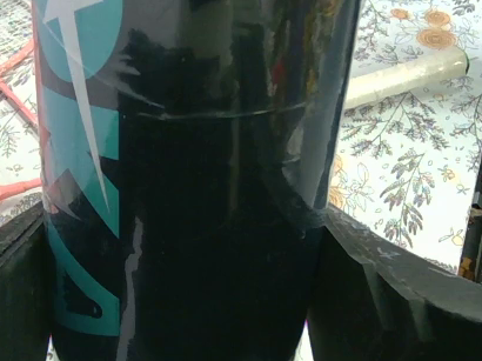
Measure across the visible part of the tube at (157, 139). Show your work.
Real size ≈ 5.7 cm
Edge pixels: (41, 139), (334, 139)
Size in the image = 334 - 41 = 293 px
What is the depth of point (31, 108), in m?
0.504
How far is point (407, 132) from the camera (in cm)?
44.4
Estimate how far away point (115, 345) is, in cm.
10.4
